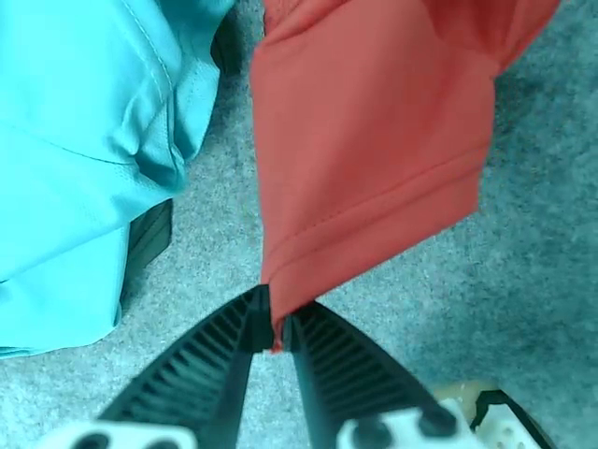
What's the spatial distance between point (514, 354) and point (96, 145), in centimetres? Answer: Straight line: 22.7 centimetres.
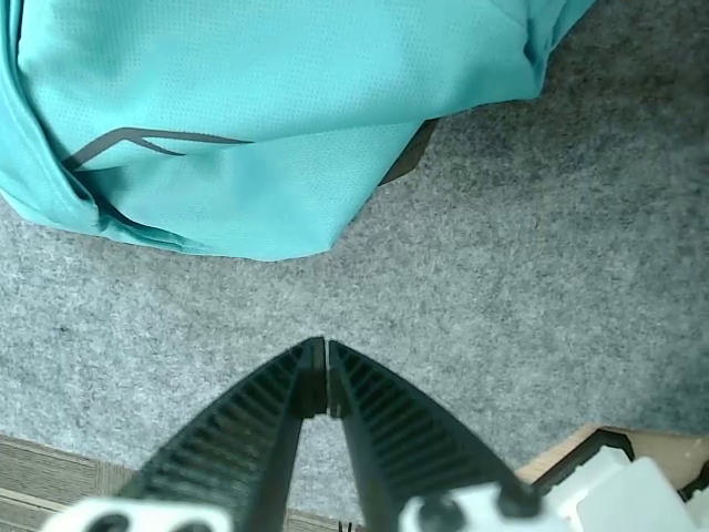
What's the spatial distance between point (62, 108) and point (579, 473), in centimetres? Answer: Straight line: 25.8 centimetres.
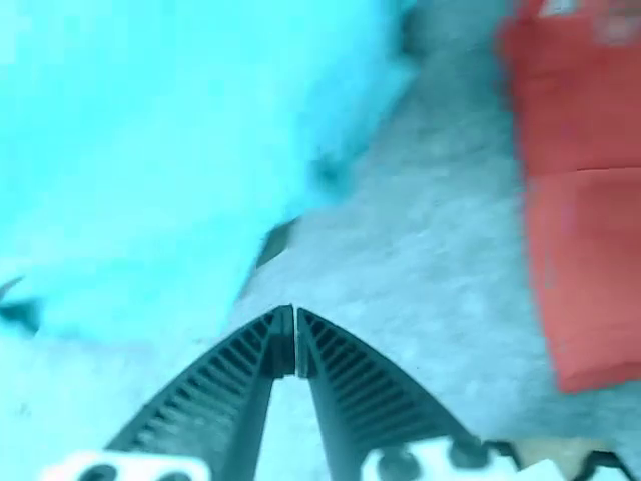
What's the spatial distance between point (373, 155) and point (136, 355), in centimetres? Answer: Straight line: 17.9 centimetres.
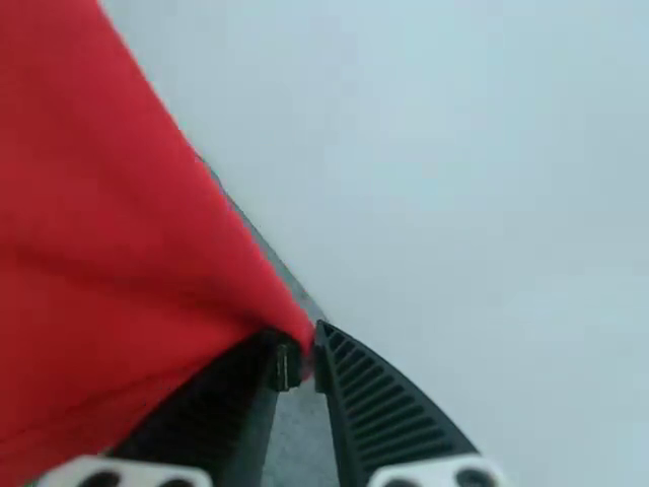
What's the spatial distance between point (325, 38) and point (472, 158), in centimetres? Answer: Straight line: 17.1 centimetres.
